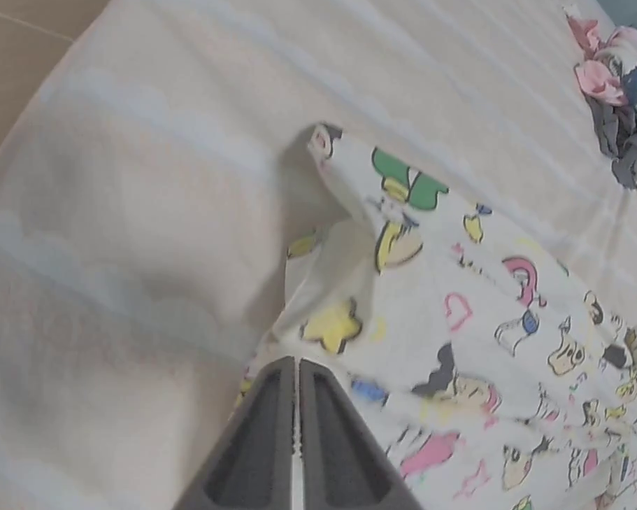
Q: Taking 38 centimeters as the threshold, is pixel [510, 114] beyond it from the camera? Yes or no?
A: No
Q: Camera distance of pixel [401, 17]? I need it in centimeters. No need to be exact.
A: 24 centimeters
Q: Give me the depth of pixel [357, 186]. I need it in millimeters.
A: 173 millimeters
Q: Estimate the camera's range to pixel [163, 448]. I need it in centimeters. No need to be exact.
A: 13 centimeters
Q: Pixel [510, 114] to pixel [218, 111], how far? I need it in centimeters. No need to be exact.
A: 27 centimeters
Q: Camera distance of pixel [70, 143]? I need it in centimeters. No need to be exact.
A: 13 centimeters
